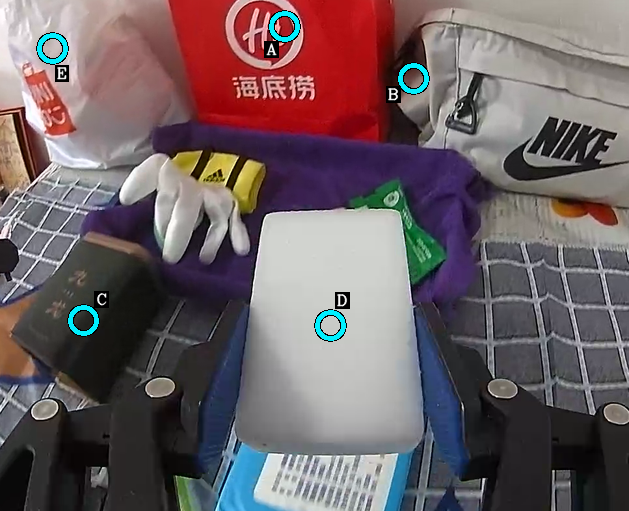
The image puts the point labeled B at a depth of 392 millimetres.
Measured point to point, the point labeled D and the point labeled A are 337 millimetres apart.
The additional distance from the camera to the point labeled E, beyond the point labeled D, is 215 millimetres.
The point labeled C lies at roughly 253 millimetres from the camera.
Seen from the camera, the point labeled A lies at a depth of 345 millimetres.
